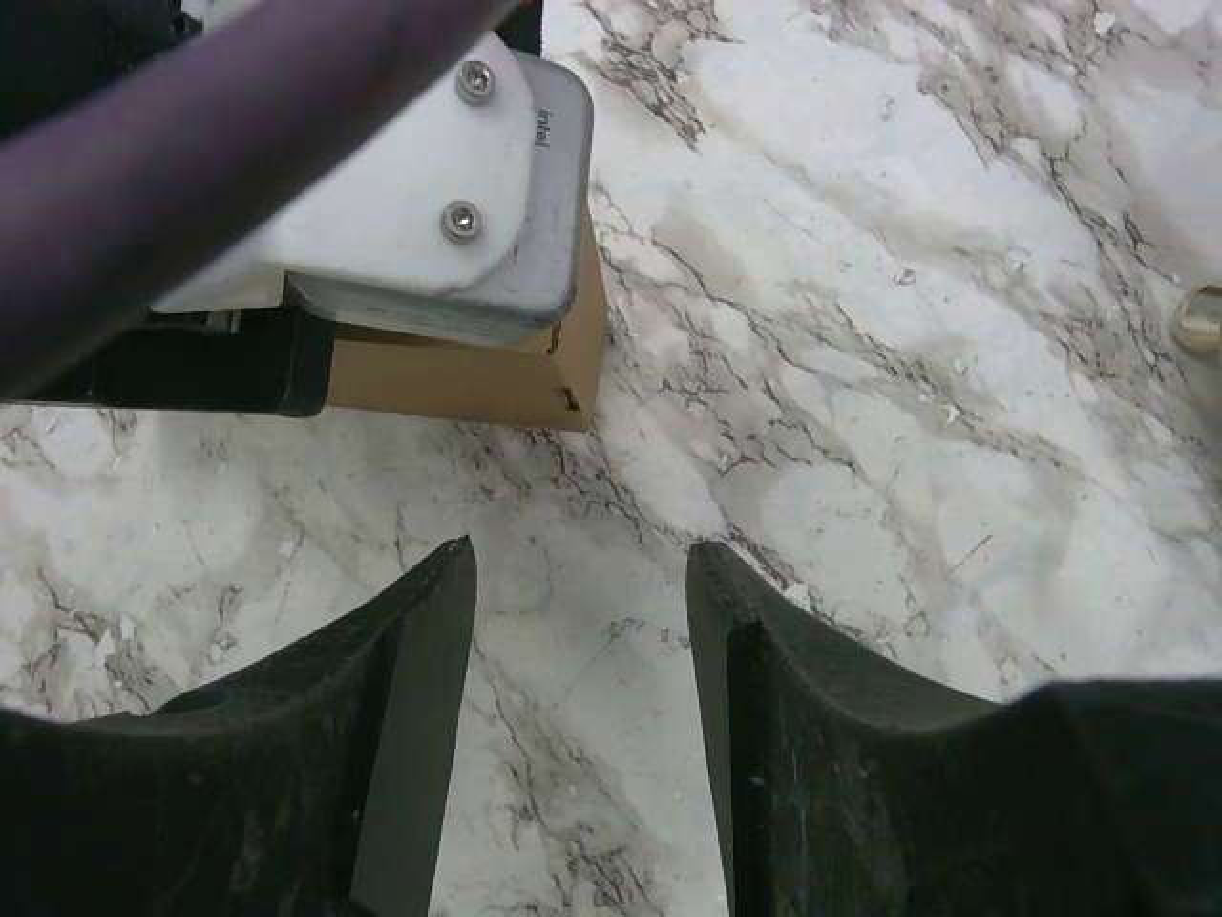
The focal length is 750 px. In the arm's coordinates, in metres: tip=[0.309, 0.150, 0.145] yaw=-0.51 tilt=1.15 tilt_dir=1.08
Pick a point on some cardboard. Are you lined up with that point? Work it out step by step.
Cardboard: at (537, 383)
Spot straight below the gripper: (611, 607)
Offset right in the image ≈ -0.020 m
Offset up in the image ≈ 0.066 m
Image right, in the arm's axes = (cos(yaw), sin(yaw)) = (cos(-0.51), sin(-0.51)) = (0.873, -0.488)
Image up, in the arm's axes = (-sin(yaw), cos(yaw)) = (0.488, 0.873)
Move = offset right × image right + offset up × image up = -0.020 × (0.873, -0.488) + 0.066 × (0.488, 0.873) = (0.015, 0.067) m
New position = tip + move = (0.309, 0.150) + (0.015, 0.067) = (0.324, 0.217) m
Length of the move = √(0.015² + 0.067²) = 0.069 m
Lined up (within 0.02 m)? 0.069 ≥ 0.02, so no
